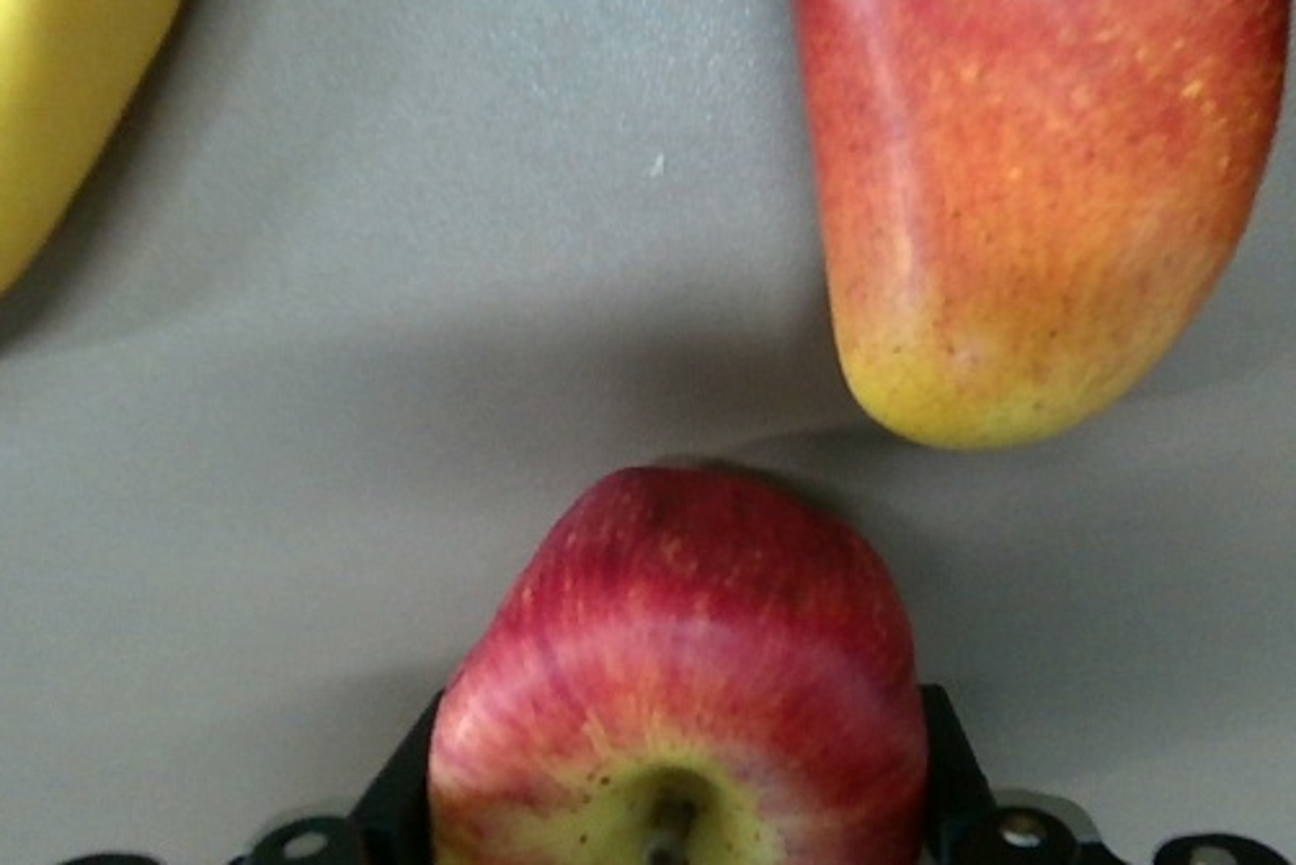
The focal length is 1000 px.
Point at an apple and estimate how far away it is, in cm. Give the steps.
Location: (677, 768)
Opposite edges: (437, 715), (920, 715)
Apparent span = 920 - 437 = 483 px
Real span ≈ 6.1 cm
Depth = focal length · real span / apparent span = 1000 · 6.1 / 483 = 12.6 cm
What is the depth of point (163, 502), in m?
0.173
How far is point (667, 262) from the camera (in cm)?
16.7
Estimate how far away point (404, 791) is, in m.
0.126
